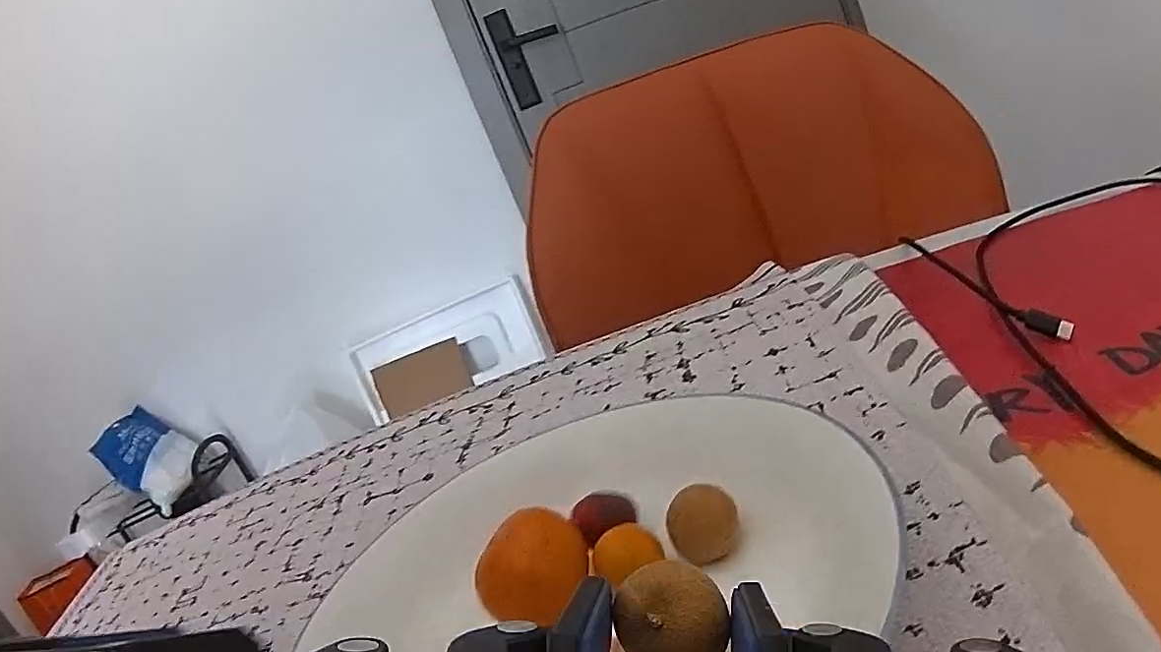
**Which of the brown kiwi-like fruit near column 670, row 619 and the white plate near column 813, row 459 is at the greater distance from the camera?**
Probably the white plate.

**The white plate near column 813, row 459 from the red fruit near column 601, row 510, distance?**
Close to 7.5 cm.

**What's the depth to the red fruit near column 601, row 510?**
About 25.3 cm from the camera.

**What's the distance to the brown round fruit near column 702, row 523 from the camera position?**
Somewhere near 24.1 cm.

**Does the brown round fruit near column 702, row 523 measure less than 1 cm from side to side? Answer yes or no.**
no

